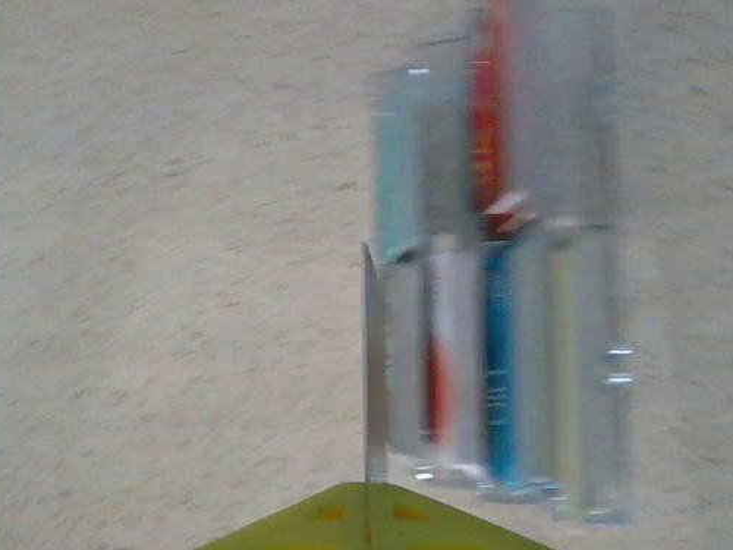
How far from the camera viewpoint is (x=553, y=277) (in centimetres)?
19.8

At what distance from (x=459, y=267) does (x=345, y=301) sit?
0.100 meters

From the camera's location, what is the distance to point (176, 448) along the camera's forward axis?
320mm

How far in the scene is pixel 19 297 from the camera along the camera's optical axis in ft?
1.167

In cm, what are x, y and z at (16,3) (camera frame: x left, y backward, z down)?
(23.5, -38.8, -18.2)

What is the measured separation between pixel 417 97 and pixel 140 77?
0.192m

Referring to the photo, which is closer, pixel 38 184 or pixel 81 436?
pixel 81 436

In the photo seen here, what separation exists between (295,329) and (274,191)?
3.15 inches

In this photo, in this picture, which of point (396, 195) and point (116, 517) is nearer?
point (396, 195)

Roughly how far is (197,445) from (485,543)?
0.917 feet

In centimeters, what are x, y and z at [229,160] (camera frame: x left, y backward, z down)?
(8.0, -33.9, -6.7)

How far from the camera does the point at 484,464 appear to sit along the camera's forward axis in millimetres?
212

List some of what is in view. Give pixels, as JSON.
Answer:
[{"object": "card", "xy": [370, 367]}]

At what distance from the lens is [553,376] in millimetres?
191

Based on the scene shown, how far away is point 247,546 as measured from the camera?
0.226 ft

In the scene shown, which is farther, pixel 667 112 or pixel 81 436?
pixel 81 436

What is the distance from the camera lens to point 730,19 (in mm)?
293

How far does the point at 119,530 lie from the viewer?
32.0 centimetres
